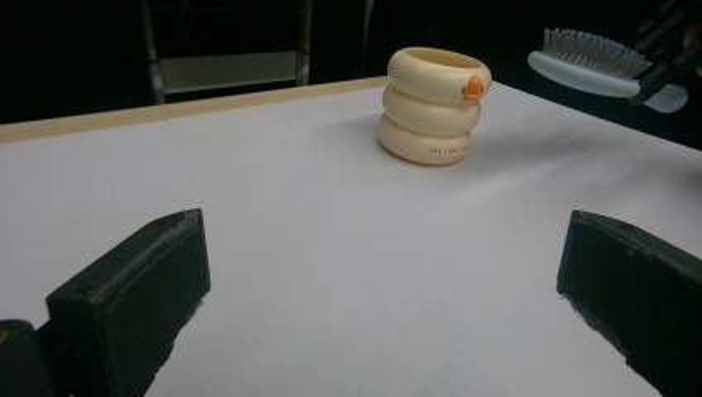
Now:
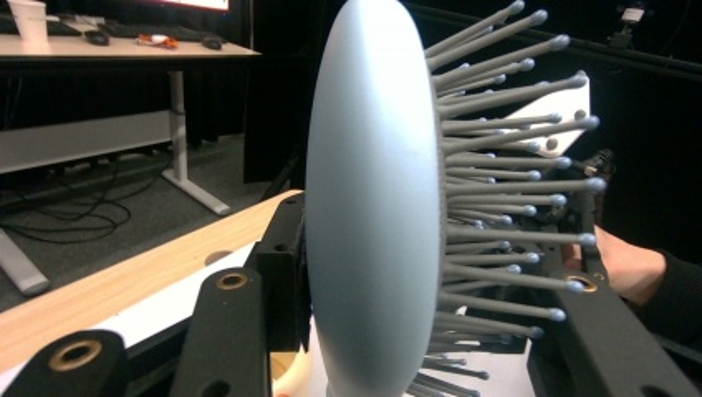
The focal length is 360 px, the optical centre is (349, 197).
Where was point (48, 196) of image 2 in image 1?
hidden
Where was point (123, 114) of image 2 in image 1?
[260, 52]
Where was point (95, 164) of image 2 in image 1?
hidden
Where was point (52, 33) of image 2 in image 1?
out of view
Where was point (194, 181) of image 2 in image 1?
hidden
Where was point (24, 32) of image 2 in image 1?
out of view
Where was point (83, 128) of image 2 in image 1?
[231, 60]
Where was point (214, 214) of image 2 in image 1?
hidden
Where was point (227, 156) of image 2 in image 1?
hidden
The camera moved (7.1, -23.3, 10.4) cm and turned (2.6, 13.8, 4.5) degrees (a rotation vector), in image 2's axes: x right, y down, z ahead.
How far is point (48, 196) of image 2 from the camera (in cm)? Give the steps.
Match in image 1: hidden, so can't triangulate
Depth ≈ 154.7 cm
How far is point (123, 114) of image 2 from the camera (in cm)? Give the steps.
Match in image 1: (260, 52)
Lens distortion: small
Corrected for the turn = (260, 52) rotated by (-2.6, -13.8, -4.5) degrees = (151, 69)
Shift in y = 69 − 114 = -45 px
Pixels from centre = 69 − 197 = -128 px
Depth = (focal length × move down − pixels from centre × move ahead) ÷ shift = (360 × (-23.3) − (-128) × 10.4) ÷ (-45) = (-8388 − (-1331.2)) ÷ (-45) = -7056.8 ÷ (-45) = 156.8 cm
